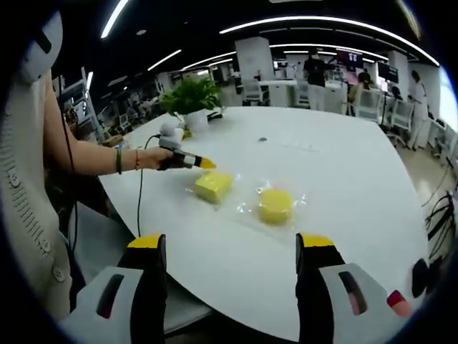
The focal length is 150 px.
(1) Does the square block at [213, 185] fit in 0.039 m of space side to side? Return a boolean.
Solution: false
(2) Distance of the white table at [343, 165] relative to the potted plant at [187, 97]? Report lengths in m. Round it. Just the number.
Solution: 0.80
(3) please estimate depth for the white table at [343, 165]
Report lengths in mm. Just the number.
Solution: 407
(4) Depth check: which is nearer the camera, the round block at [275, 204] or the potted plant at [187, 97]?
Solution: round block
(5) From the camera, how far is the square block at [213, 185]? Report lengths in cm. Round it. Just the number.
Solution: 39
